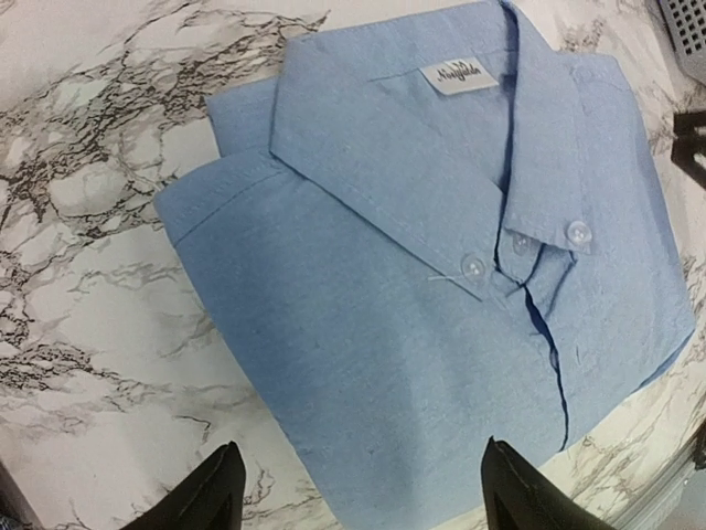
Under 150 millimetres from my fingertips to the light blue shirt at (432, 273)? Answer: yes
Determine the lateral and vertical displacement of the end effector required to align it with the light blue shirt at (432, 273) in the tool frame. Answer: right: 26 millimetres, up: 29 millimetres
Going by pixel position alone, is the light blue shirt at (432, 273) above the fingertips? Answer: yes
